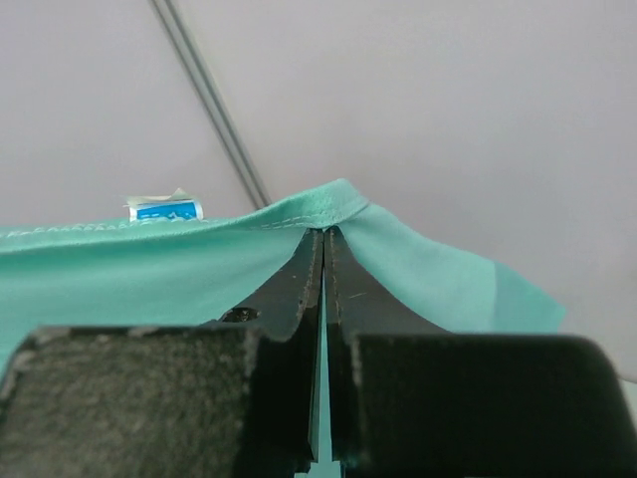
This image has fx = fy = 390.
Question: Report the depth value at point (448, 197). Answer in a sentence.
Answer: In camera coordinates, point (448, 197) has a depth of 0.505 metres.

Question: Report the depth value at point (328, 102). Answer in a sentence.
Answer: In camera coordinates, point (328, 102) has a depth of 0.531 metres.

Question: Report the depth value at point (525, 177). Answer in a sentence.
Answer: In camera coordinates, point (525, 177) has a depth of 0.436 metres.

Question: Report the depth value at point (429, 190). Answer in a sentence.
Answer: In camera coordinates, point (429, 190) has a depth of 0.516 metres.

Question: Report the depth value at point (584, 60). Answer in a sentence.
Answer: In camera coordinates, point (584, 60) has a depth of 0.350 metres.

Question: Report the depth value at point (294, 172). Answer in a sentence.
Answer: In camera coordinates, point (294, 172) has a depth of 0.642 metres.

